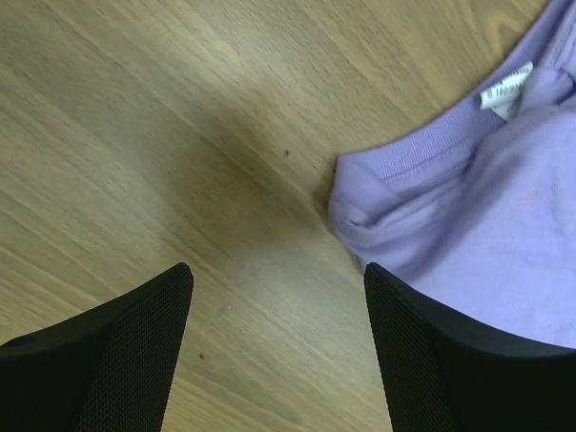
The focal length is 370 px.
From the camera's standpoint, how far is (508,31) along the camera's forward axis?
167 mm

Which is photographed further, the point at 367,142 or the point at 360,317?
the point at 360,317

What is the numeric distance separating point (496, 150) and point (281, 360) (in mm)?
149

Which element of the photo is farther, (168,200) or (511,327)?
(511,327)

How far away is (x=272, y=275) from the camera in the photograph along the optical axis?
0.18m

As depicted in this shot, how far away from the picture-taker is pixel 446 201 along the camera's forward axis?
0.597 feet

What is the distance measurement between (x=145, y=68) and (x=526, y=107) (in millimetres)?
168

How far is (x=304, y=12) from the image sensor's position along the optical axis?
154 millimetres

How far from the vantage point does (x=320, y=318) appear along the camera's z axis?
19.4cm

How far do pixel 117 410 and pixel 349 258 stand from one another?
125mm

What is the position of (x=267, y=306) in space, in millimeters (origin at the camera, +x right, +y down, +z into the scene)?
(-10, 46, 188)

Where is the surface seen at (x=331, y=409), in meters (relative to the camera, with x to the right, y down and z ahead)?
(0.025, 0.112, 0.211)

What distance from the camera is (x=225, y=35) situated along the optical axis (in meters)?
0.15

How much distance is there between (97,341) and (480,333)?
8.2 centimetres

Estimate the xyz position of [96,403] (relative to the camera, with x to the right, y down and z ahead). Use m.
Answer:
(-0.041, 0.040, 0.078)

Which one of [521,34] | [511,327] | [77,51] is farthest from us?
[511,327]

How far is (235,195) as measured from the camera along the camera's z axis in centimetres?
17.1

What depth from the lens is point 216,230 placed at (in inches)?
6.86

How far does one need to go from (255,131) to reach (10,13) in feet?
0.33

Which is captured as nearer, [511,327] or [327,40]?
[327,40]

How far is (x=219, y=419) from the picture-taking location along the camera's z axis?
0.20 m

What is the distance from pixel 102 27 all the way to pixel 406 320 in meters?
0.15

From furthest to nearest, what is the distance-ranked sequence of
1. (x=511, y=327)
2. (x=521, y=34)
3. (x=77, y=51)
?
1. (x=511, y=327)
2. (x=521, y=34)
3. (x=77, y=51)
